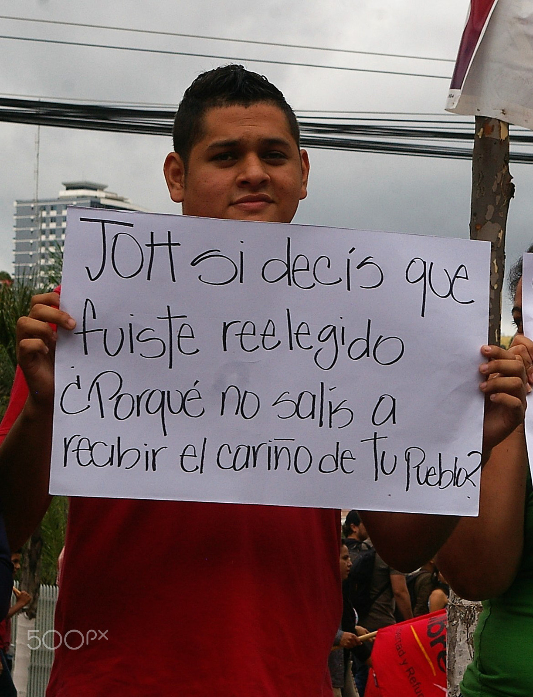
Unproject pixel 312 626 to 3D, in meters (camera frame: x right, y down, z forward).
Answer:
(0.09, 0.52, 1.67)

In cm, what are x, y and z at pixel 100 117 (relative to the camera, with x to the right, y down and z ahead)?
(-158, -220, 848)

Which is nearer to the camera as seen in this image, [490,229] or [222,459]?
[222,459]

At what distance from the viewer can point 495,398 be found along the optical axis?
68.7 inches

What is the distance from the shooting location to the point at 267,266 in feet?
5.71

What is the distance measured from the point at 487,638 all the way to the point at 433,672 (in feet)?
7.48

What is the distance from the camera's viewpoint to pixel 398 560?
6.06 feet

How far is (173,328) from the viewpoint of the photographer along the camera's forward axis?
1707 millimetres

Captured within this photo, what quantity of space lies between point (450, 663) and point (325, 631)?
2.22 m

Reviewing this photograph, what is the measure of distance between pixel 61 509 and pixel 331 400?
438 inches

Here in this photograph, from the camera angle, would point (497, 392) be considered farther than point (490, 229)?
No

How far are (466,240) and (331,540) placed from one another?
2.18 ft

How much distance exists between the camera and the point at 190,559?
1637 mm

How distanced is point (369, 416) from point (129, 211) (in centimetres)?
61

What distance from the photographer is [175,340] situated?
1.70m

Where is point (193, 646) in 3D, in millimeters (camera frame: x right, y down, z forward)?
(-129, 527, 1579)

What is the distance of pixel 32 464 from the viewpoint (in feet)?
5.49

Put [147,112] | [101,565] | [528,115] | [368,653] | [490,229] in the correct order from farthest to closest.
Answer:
[147,112] > [368,653] > [490,229] > [528,115] > [101,565]

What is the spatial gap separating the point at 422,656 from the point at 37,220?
2068 centimetres

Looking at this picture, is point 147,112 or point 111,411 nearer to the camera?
point 111,411

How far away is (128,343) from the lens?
169 centimetres

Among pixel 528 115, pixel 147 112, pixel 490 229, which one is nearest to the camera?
pixel 528 115

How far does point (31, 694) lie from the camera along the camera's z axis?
9.24m
